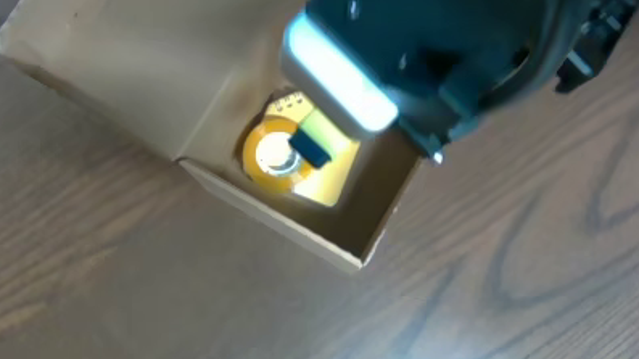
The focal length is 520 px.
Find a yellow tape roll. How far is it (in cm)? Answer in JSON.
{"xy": [277, 168], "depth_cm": 39.9}
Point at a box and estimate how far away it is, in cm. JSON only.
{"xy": [145, 24], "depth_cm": 35.7}
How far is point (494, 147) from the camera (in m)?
0.420
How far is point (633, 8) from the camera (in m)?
0.191
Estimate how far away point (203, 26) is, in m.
0.350
